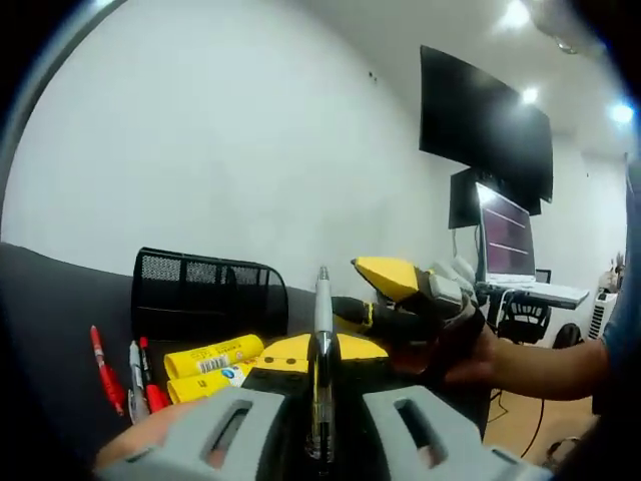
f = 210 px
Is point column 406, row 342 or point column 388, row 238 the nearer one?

point column 406, row 342

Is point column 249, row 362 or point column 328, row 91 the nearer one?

point column 249, row 362

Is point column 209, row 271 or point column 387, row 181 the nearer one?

point column 209, row 271

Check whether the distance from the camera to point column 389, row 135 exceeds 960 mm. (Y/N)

Y

